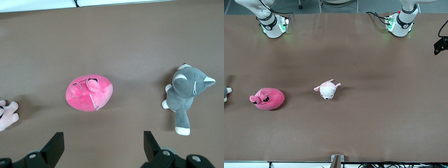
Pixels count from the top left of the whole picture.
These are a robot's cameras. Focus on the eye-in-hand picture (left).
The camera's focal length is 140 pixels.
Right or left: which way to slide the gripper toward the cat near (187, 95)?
right
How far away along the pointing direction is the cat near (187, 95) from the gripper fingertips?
32.4 centimetres
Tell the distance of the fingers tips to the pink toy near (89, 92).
31.4 centimetres
